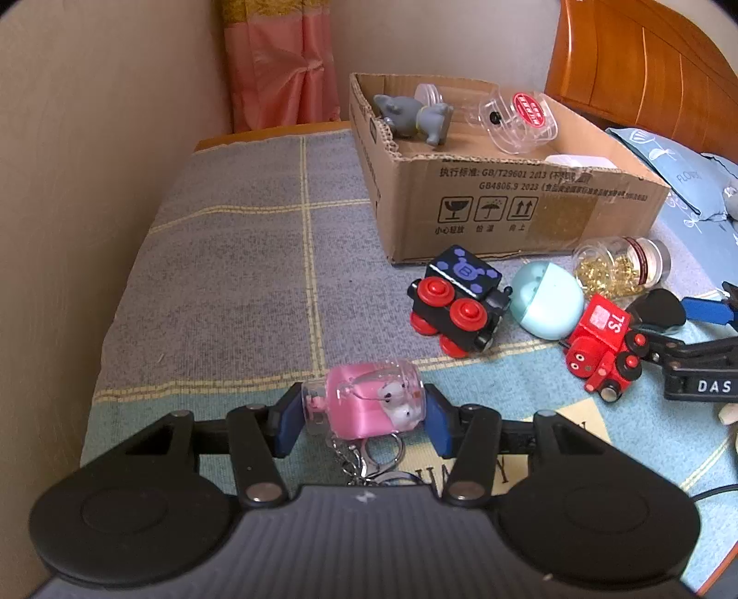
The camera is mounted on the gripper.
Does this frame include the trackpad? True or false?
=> false
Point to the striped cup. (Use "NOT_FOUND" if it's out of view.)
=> NOT_FOUND
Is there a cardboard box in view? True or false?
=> true
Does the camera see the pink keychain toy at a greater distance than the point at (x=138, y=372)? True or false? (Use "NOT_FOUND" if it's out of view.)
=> false
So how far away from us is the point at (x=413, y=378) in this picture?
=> Roughly 12.8 cm.
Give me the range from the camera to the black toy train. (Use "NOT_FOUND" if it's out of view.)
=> Roughly 17.0 cm.
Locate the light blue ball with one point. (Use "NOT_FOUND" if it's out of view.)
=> (x=546, y=300)
